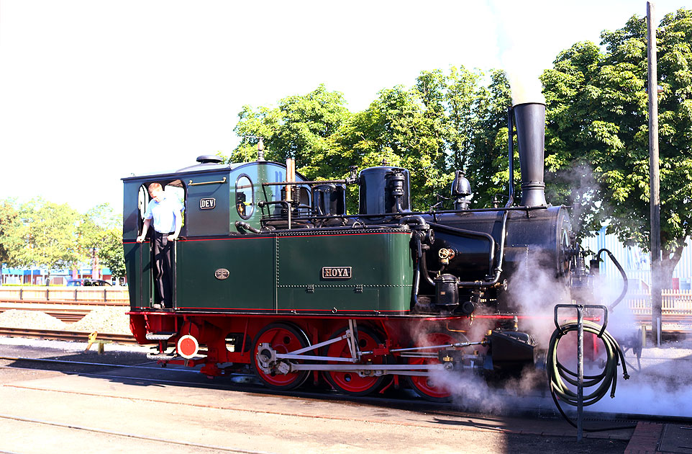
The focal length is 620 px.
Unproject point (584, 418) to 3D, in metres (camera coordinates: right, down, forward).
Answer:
(2.66, 2.13, 6.95)

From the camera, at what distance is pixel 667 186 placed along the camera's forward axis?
17000 mm

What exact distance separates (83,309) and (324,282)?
56.4 ft

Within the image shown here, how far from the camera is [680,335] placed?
1367 cm

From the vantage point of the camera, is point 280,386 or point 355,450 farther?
point 280,386

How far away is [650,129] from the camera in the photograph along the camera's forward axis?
13781 mm

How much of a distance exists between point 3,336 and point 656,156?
55.4 ft

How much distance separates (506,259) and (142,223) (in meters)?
5.33

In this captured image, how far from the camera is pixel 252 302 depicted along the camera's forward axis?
335 inches

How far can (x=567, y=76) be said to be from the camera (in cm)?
1853

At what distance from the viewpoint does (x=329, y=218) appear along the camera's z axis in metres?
8.57

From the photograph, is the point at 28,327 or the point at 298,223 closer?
the point at 298,223

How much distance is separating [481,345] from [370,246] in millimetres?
1819

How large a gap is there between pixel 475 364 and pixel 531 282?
120cm

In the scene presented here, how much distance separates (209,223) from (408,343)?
324 centimetres

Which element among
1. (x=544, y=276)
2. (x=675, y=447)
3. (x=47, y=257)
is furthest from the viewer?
(x=47, y=257)

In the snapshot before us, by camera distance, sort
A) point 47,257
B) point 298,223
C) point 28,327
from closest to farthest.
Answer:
1. point 298,223
2. point 28,327
3. point 47,257

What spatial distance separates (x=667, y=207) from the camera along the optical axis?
17297mm

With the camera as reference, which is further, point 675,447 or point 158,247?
point 158,247

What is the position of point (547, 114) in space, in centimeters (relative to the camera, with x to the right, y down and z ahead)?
(588, -326, 1817)

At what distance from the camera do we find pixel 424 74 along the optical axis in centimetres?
2236

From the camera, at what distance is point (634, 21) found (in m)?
19.1

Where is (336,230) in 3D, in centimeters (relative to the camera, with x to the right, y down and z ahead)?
(-12, 5, 802)
